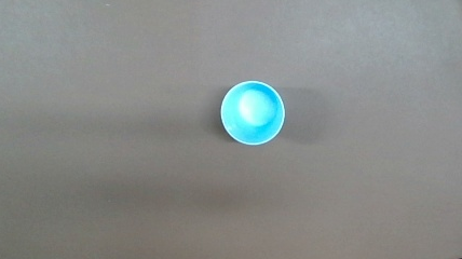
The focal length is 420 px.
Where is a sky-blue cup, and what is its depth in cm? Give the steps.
Pixel: (252, 113)
Edge pixels: (253, 81), (253, 145)
Span in the image = 145 - 81 = 64 px
Real span: about 8.4 cm
Depth = focal length * real span / span in the image = 420 * 8.4 / 64 = 55.1 cm
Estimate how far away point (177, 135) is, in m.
0.597
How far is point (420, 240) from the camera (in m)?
0.618
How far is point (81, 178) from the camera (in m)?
0.618
